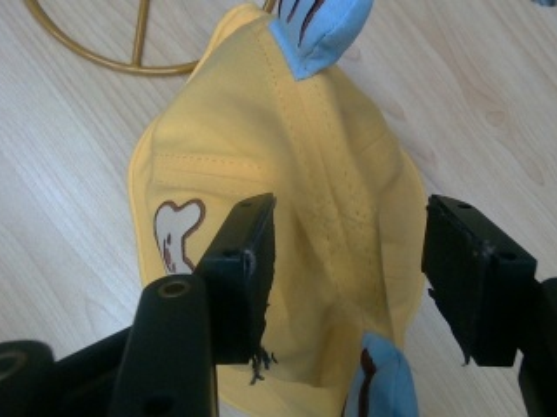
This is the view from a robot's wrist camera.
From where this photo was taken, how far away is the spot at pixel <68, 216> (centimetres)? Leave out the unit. 22.9
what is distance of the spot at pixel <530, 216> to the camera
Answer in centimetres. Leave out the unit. 25.0
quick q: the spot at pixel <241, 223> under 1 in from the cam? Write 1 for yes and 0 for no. 0
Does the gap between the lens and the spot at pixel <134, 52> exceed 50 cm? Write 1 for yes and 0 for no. 0
